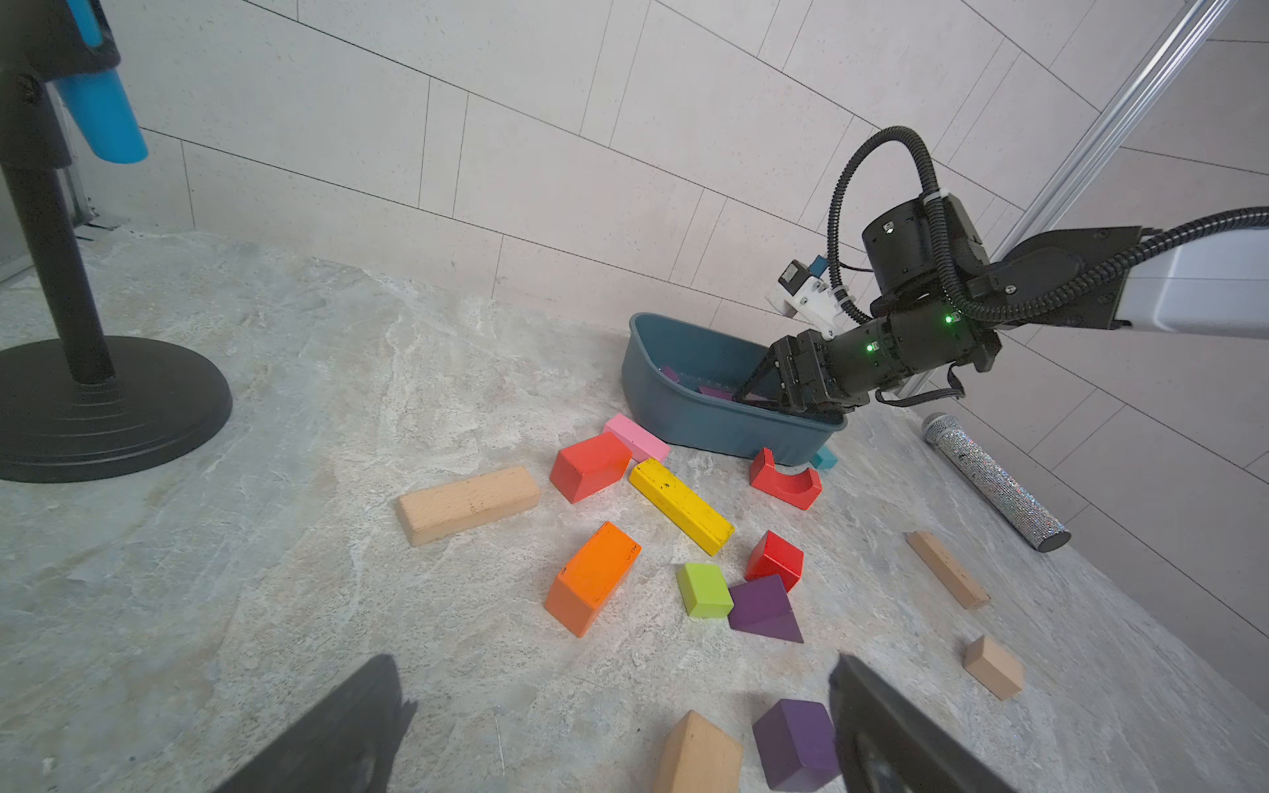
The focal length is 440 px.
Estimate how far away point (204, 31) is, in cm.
41.2
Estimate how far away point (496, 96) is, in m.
0.500
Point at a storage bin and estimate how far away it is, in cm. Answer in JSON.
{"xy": [685, 419], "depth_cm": 45.3}
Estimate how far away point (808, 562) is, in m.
0.406
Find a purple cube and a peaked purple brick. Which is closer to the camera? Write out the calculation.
Purple cube: at (798, 743), depth ≈ 23.3 cm
Peaked purple brick: at (761, 606), depth ≈ 31.7 cm
Comparison: 23.3 < 31.7
Closer: purple cube
